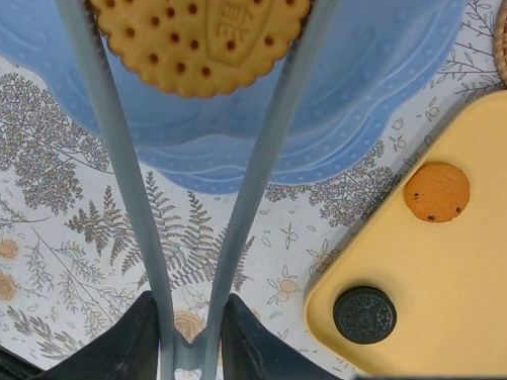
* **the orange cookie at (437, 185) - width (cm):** 4
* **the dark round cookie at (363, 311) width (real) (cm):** 5
